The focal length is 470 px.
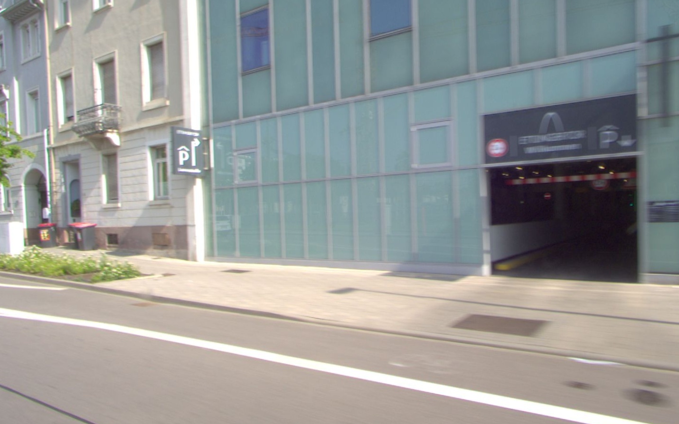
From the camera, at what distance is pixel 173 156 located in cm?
1773

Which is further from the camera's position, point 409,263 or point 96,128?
point 96,128

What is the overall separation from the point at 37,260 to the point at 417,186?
12.0 metres

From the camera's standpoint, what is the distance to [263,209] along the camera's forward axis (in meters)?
15.3

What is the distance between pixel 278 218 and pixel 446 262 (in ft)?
19.0

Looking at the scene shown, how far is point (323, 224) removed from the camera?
1375cm

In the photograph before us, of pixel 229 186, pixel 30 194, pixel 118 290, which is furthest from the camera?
pixel 30 194

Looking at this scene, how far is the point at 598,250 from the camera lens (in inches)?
665

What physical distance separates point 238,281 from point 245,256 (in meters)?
3.97

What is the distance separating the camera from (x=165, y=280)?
497 inches

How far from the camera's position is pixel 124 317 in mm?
8529

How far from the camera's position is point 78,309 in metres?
9.32

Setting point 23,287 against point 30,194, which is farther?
point 30,194

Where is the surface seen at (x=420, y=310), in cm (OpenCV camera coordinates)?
(141, 163, 791)

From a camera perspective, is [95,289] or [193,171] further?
[193,171]

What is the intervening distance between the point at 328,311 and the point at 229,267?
7.36 meters

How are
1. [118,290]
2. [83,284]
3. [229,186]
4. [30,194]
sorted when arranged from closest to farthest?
[118,290] → [83,284] → [229,186] → [30,194]

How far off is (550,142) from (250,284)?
747 cm

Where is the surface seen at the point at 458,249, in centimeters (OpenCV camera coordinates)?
(291, 88, 1115)

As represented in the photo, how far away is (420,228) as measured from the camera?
11769mm

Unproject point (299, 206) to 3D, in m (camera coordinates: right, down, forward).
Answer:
(-1.18, -0.16, 14.25)

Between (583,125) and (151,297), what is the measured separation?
9819 mm

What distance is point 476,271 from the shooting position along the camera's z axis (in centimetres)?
1083
